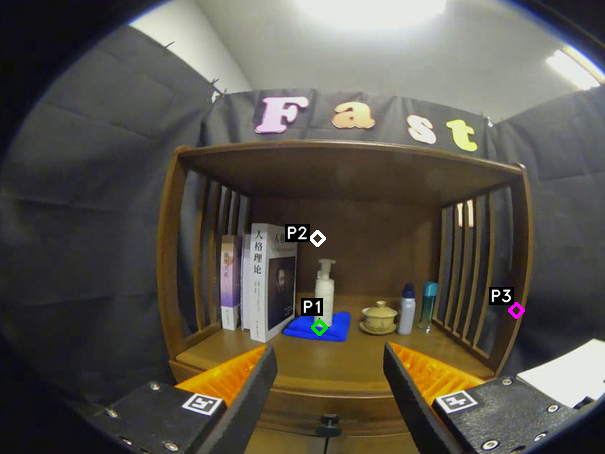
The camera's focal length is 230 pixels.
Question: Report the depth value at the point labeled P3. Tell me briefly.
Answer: About 21.0 centimetres.

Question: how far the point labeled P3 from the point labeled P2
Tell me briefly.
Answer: Estimated: 49.4 centimetres.

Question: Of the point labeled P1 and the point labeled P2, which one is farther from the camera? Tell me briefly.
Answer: The point labeled P2 is the farther one.

